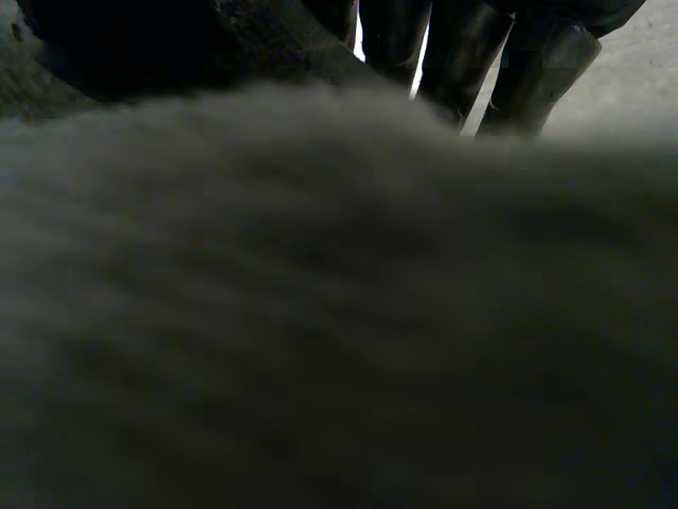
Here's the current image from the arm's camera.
Q: How far from pixel [574, 92] is pixel [647, 77], in cm? Tell me briefly.
A: Straight line: 6.8cm.
Q: How far from pixel [574, 118] is pixel [634, 83], in cm? Tell me briefly.
A: Straight line: 6.2cm.
Q: How far from pixel [620, 94] is pixel [605, 91], in cm? Tell me briefly.
A: Straight line: 1.5cm.
Q: What's the depth to pixel [605, 91], in cm? Tell me briefly.
A: It's about 46.0cm away.
Q: Pixel [634, 83] is less than 30cm from camera, true? (yes/no)
A: no
Q: How far is pixel [620, 94] from where the picture was taken, in cm? Tell me briefly.
A: 45.2cm from the camera.
